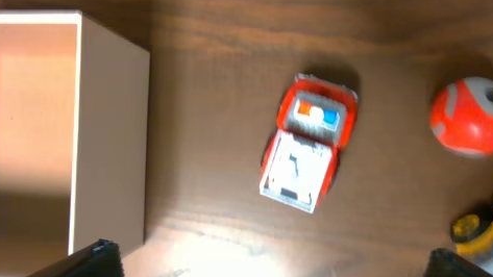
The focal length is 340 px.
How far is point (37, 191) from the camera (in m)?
0.33
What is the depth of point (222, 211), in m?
0.32
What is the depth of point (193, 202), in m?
0.32
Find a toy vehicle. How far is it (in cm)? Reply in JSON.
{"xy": [307, 143], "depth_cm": 22.9}
